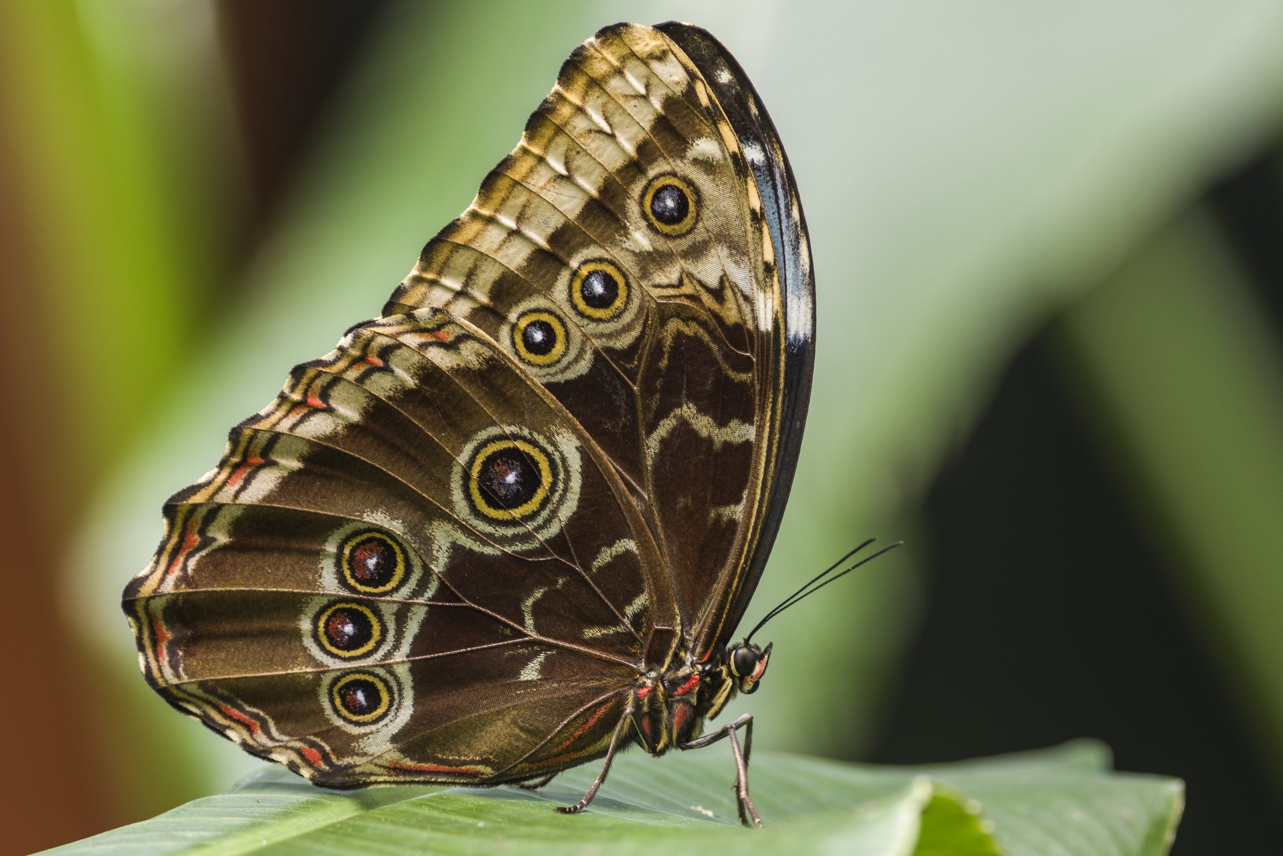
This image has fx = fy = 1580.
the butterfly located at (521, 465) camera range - 16.2 centimetres
